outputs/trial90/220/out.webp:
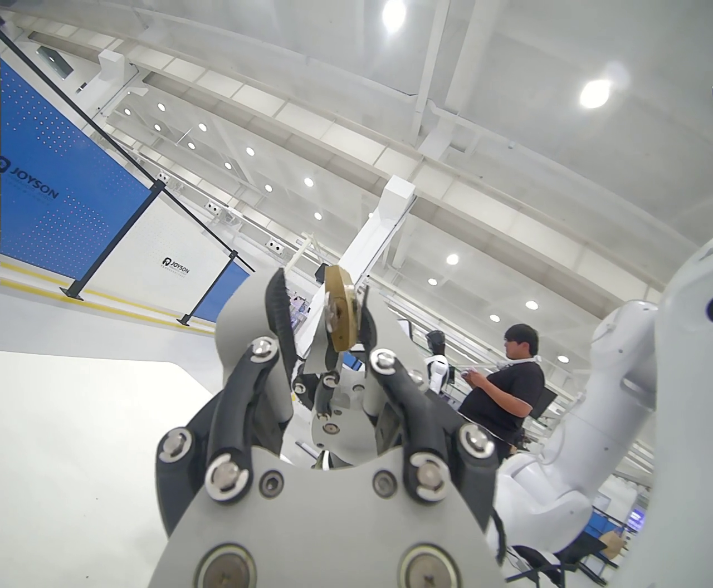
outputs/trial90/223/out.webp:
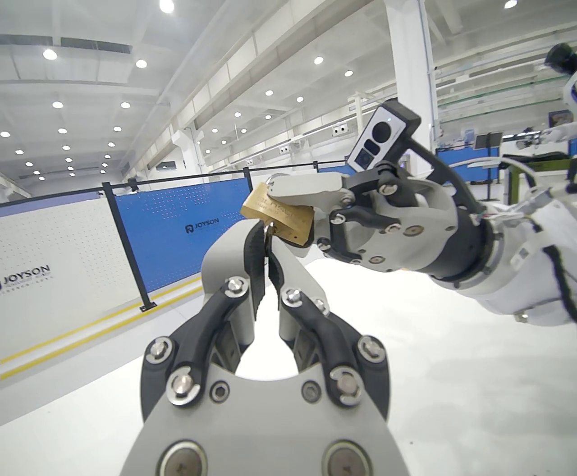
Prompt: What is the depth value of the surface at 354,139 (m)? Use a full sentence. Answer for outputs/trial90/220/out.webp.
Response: The surface at 354,139 appears at a camera distance of 4.09 metres.

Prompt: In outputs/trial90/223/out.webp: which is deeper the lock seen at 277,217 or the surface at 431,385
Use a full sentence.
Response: Between the lock seen at 277,217 and the surface at 431,385, the one lying at greater depth is the surface at 431,385.

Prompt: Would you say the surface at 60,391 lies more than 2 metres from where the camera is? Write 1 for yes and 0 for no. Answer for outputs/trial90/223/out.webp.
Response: 0

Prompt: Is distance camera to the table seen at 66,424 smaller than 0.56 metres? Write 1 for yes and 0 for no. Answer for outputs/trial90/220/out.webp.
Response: 1

